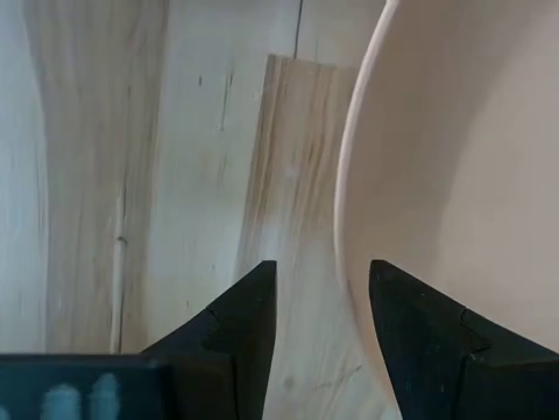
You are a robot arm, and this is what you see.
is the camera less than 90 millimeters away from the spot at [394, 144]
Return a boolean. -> false
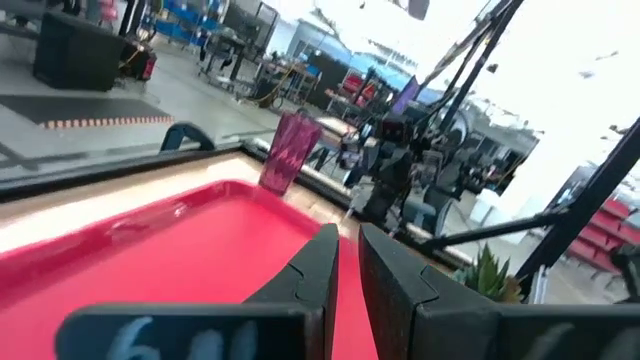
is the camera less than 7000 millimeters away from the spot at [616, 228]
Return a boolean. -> true
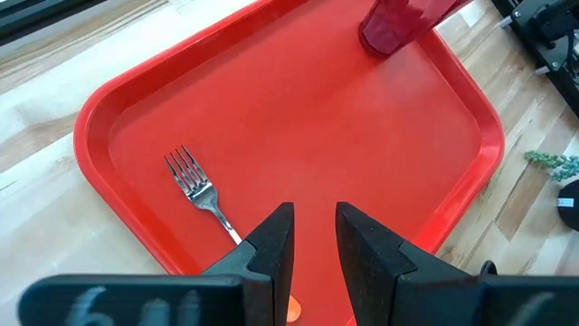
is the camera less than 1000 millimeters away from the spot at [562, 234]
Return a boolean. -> true
